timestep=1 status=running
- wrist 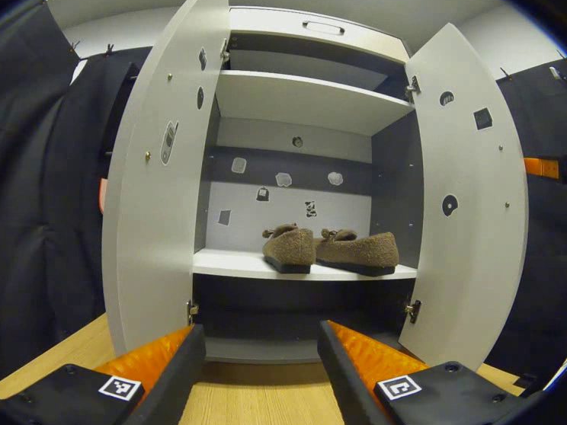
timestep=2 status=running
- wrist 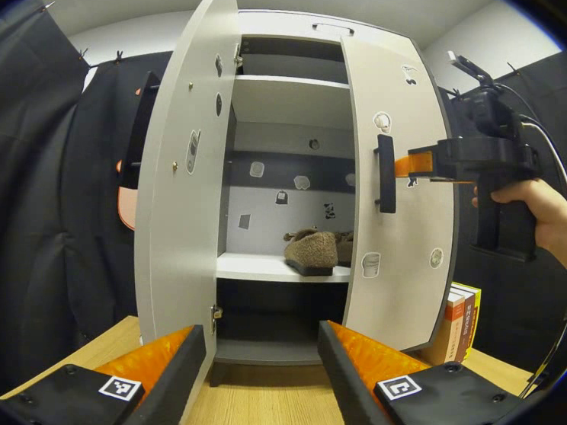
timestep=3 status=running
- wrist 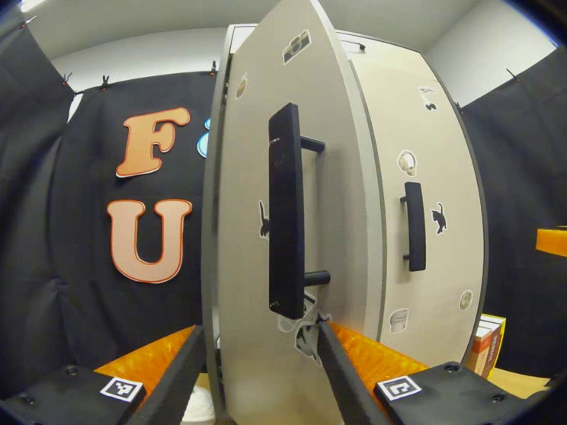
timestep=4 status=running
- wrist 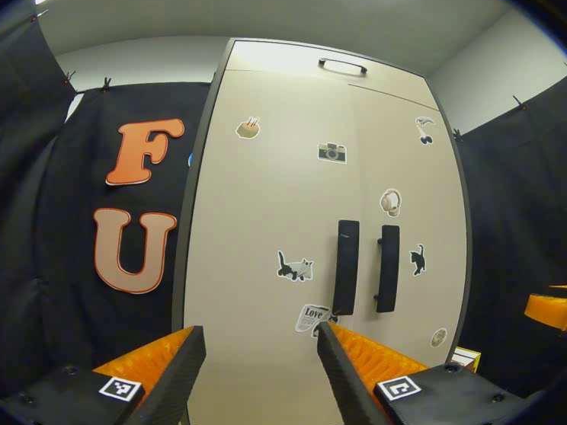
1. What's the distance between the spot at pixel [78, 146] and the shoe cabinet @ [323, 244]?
~95.0 cm
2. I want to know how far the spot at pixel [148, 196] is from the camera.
~74.3 cm
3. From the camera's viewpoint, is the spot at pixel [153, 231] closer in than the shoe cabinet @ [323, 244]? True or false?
false
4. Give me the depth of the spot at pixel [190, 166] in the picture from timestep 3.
~79.4 cm
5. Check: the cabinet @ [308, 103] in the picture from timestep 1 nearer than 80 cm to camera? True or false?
true
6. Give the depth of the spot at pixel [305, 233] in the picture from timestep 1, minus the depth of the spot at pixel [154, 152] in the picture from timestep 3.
-37.0 cm
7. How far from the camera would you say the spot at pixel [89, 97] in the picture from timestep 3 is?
~70.3 cm
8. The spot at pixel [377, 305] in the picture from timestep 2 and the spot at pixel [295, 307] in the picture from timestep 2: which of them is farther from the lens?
the spot at pixel [295, 307] in the picture from timestep 2
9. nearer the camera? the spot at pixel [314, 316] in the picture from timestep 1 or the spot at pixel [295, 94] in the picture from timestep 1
the spot at pixel [295, 94] in the picture from timestep 1
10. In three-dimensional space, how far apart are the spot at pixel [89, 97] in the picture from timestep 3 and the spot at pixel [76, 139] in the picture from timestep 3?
~28.1 cm
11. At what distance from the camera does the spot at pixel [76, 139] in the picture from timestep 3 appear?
~64.0 cm
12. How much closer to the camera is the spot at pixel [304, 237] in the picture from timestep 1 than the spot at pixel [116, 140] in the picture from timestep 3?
33.7 cm
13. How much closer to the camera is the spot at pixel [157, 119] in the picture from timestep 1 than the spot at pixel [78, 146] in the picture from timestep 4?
46.3 cm
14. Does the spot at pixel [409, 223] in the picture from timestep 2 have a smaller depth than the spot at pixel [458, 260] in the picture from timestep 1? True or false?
false
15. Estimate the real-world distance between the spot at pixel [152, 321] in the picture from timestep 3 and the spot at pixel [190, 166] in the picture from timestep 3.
~65.2 cm
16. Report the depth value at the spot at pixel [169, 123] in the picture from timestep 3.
~80.0 cm
